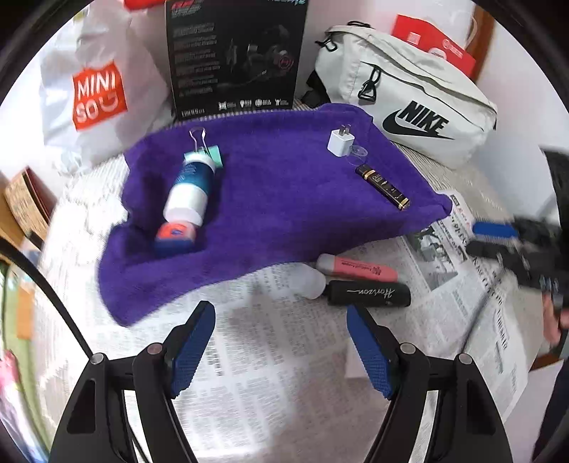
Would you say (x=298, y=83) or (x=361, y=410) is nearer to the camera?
(x=361, y=410)

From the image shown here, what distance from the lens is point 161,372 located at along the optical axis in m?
0.060

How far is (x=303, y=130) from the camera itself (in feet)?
0.949

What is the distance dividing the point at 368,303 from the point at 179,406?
176 mm

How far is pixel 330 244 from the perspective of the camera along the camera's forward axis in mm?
180

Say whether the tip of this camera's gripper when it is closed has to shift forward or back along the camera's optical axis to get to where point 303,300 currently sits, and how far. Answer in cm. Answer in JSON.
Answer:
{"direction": "forward", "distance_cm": 4.7}

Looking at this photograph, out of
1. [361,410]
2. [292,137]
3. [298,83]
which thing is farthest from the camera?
[298,83]

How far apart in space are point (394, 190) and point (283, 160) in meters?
0.143

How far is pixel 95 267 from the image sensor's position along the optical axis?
166 millimetres

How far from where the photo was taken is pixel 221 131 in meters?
0.257

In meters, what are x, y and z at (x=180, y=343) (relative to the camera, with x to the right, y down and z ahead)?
(-0.040, 0.038, 0.074)

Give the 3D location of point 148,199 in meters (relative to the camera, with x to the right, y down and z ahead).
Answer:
(-0.134, -0.049, 0.187)

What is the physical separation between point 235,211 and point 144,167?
12.3 cm

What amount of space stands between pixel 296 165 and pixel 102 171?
29.9 centimetres

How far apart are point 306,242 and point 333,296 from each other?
1.92 inches

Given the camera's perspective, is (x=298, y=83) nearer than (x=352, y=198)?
No

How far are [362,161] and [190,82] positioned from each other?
0.961ft

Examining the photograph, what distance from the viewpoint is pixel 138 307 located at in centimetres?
14.6

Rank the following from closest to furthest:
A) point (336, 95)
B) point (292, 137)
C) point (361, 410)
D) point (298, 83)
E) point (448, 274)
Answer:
point (361, 410), point (448, 274), point (292, 137), point (336, 95), point (298, 83)

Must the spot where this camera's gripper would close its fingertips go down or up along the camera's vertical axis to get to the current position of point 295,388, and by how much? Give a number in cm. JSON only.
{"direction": "down", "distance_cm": 6.9}

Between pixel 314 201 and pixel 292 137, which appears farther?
pixel 292 137

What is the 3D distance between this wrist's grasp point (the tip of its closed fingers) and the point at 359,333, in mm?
53

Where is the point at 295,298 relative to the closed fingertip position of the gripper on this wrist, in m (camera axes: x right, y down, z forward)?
(0.012, 0.007, 0.047)

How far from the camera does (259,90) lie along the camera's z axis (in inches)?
11.85

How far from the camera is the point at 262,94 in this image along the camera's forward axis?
12.21 inches

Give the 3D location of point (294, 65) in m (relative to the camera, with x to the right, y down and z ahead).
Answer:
(0.022, -0.304, 0.270)

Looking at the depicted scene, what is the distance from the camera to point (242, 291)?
0.176 m
